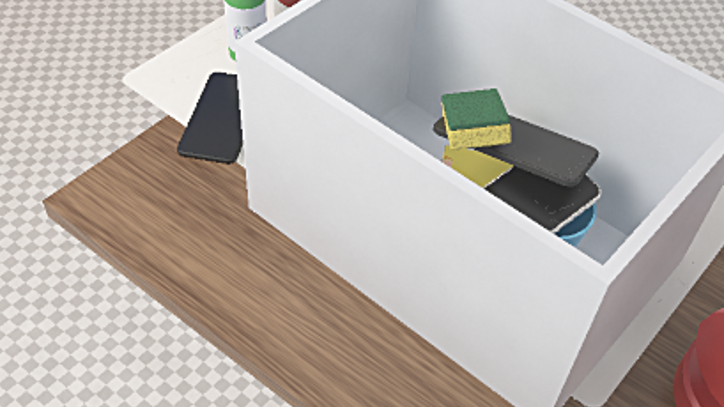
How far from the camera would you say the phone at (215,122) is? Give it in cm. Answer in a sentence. The range from the camera to the phone at (215,122) is 99.8 centimeters.
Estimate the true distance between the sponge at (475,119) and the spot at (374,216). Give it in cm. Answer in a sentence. The Euclidean distance from the sponge at (475,119) to the spot at (374,216) measures 13.5 centimeters.
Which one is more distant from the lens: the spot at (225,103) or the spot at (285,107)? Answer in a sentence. Of the spot at (225,103) and the spot at (285,107), the more remote from the camera is the spot at (225,103).
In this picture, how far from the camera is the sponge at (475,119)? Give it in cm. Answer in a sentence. Along the camera's viewing axis, the sponge at (475,119) is 80.3 centimeters out.
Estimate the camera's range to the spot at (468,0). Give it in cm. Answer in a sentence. The z-distance from the camera to the spot at (468,0) is 89.1 centimeters.
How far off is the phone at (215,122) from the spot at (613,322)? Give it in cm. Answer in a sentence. Going straight from the spot at (613,322) to the phone at (215,122) covers 50.1 centimeters.
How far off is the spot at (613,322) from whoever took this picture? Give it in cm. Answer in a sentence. The picture puts the spot at (613,322) at a depth of 74.1 centimeters.
